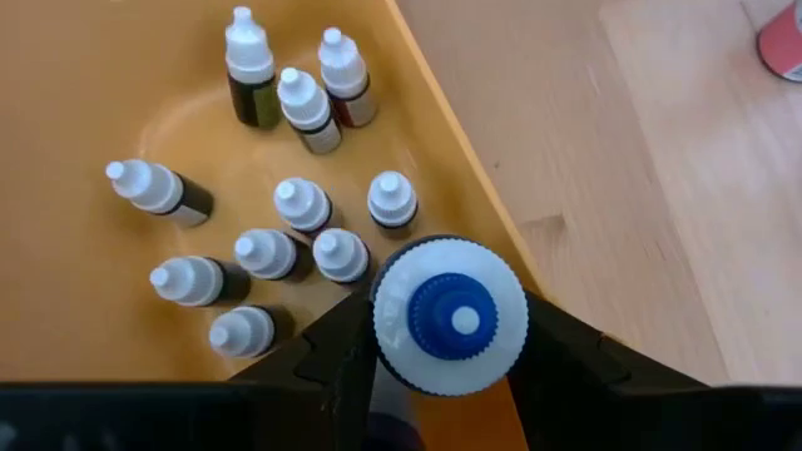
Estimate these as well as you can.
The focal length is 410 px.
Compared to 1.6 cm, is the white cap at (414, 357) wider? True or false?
True.
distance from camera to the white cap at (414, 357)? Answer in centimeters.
Approx. 7 cm.
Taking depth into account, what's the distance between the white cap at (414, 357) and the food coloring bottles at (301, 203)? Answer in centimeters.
Approx. 8 cm.
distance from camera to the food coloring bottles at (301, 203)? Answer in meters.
Approx. 0.13 m.
